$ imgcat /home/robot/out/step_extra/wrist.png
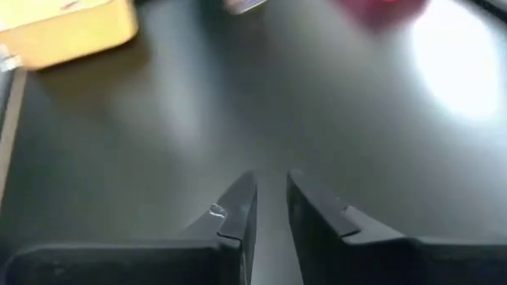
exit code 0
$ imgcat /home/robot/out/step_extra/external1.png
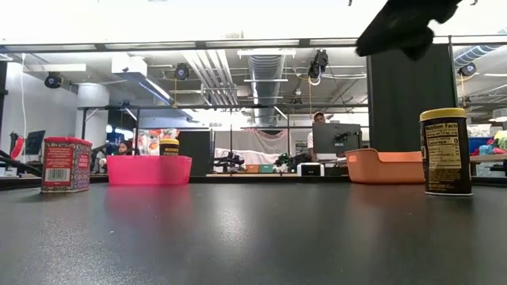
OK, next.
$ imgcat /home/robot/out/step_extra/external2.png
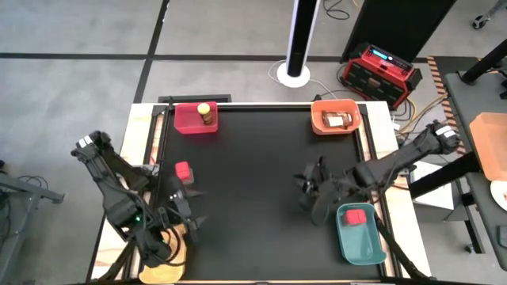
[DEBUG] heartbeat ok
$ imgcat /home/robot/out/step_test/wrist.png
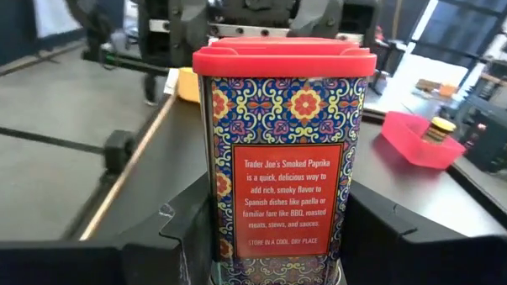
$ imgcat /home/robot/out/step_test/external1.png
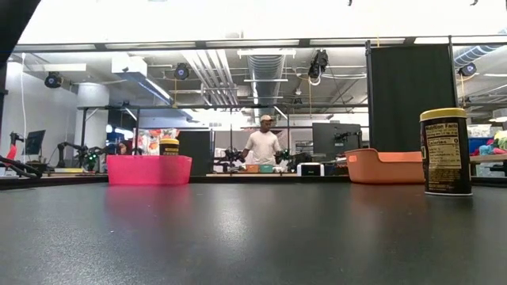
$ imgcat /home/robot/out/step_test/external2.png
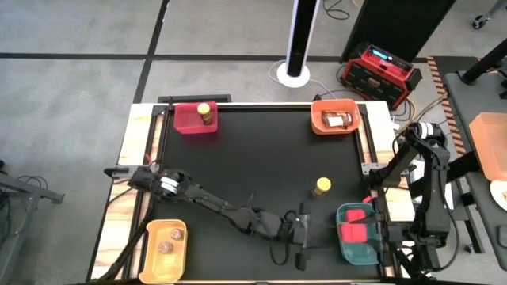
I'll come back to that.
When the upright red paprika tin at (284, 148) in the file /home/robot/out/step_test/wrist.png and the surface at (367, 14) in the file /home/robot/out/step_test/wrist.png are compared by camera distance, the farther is the surface at (367, 14) in the file /home/robot/out/step_test/wrist.png.
